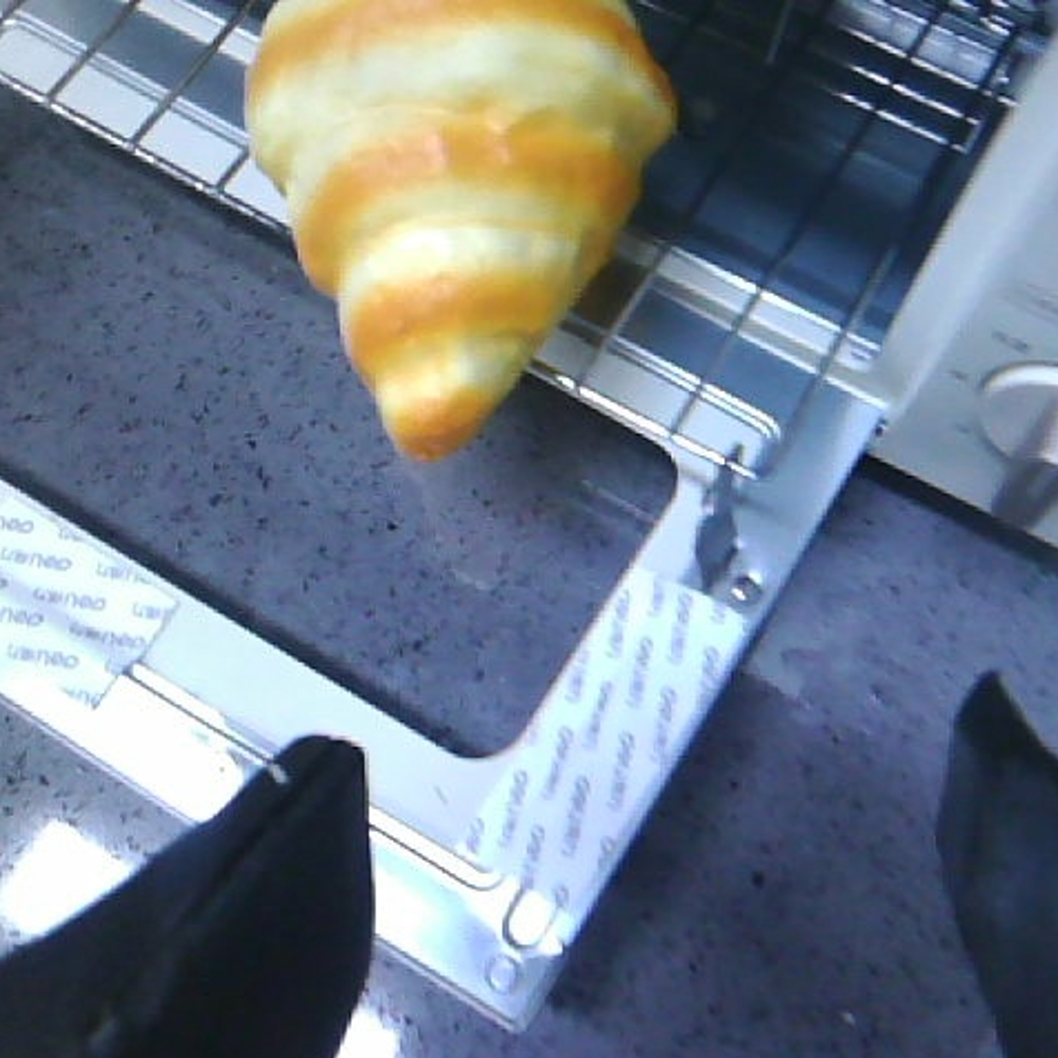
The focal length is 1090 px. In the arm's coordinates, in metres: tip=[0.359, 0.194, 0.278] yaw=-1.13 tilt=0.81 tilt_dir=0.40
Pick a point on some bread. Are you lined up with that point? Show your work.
Bread: pixel (454, 150)
Where the gripper would land if lowered vertically: (627, 934)
Offset right in the image: about -0.031 m
Offset up in the image: about 0.121 m
Image right, in the arm's axes = (cos(yaw), sin(yaw)) = (cos(-1.13), sin(-1.13)) = (0.427, -0.904)
Image up, in the arm's axes = (-sin(yaw), cos(yaw)) = (0.904, 0.427)
Move = offset right * image right + offset up * image up = -0.031 * (0.427, -0.904) + 0.121 * (0.904, 0.427) = (0.096, 0.080) m
Target = tip + move = (0.359, 0.194) + (0.096, 0.080) = (0.455, 0.274) m
Distance to move = sqrt(0.096^2 + 0.080^2) = 0.125 m
Lined up (within 0.02 m)? 0.125 >= 0.02, so no
